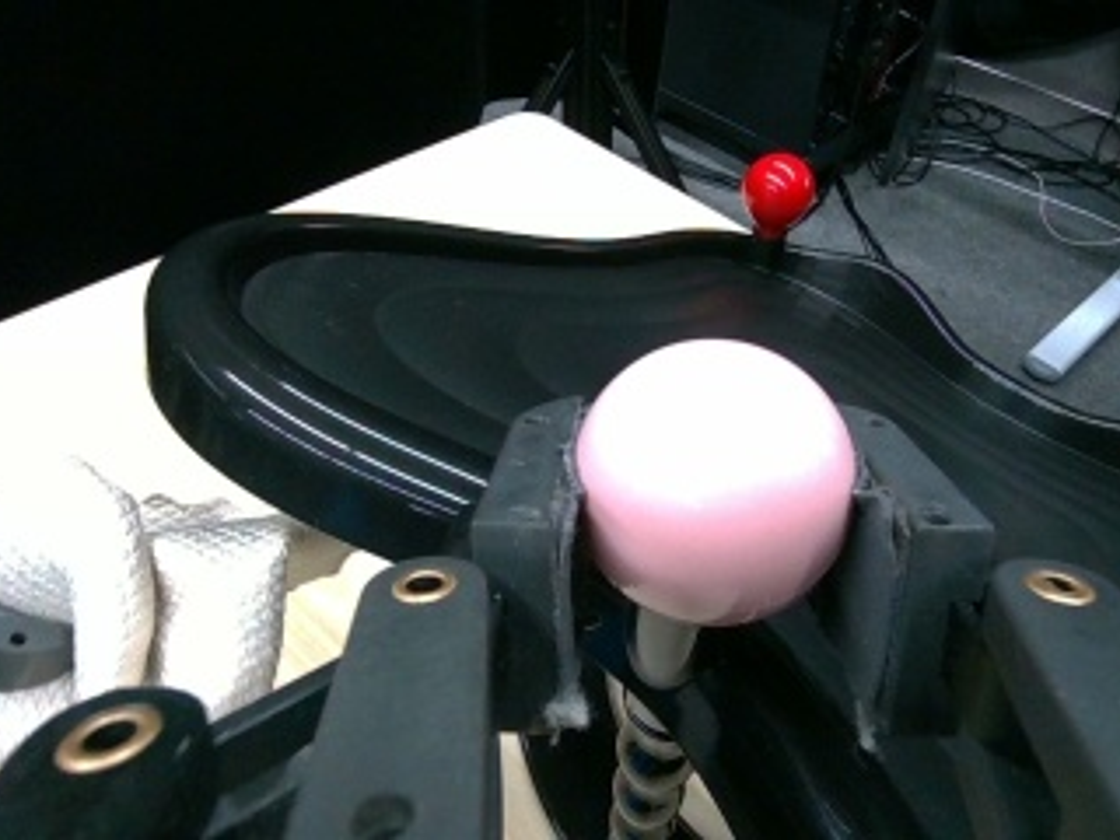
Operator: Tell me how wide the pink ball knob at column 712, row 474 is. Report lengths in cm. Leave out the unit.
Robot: 2.9
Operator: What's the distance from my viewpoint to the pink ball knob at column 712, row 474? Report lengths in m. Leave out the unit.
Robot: 0.075
